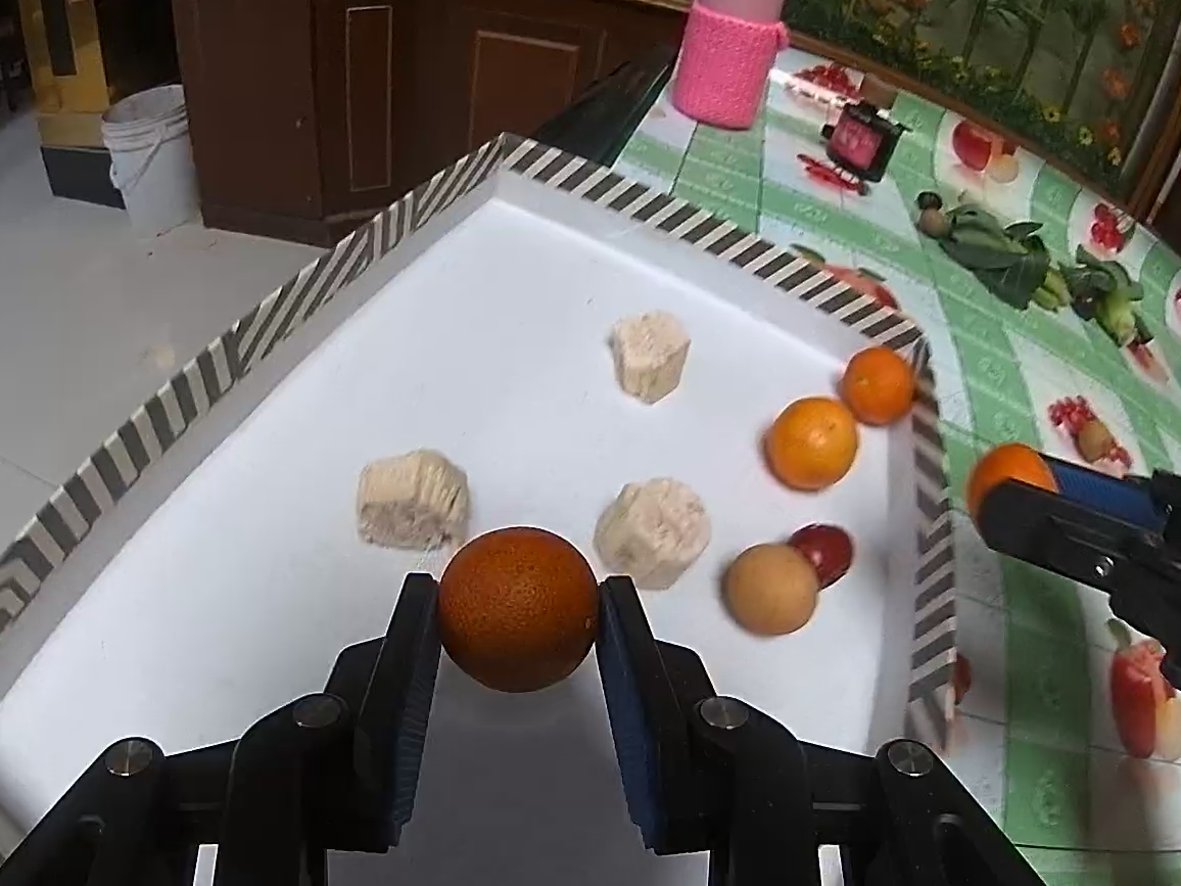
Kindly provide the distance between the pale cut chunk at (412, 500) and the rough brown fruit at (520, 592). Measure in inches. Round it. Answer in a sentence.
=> Taking depth into account, the pale cut chunk at (412, 500) and the rough brown fruit at (520, 592) are 2 in apart.
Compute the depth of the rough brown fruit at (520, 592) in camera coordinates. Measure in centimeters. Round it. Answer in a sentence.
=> From where the picture was taken, the rough brown fruit at (520, 592) is about 11 cm away.
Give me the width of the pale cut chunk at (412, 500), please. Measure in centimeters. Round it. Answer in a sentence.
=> In reality, the pale cut chunk at (412, 500) is 3 cm wide.
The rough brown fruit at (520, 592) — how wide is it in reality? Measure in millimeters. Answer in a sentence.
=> In reality, the rough brown fruit at (520, 592) is 29 mm wide.
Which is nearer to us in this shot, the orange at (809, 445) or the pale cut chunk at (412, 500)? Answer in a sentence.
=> Of the orange at (809, 445) and the pale cut chunk at (412, 500), nearest the camera position is the pale cut chunk.
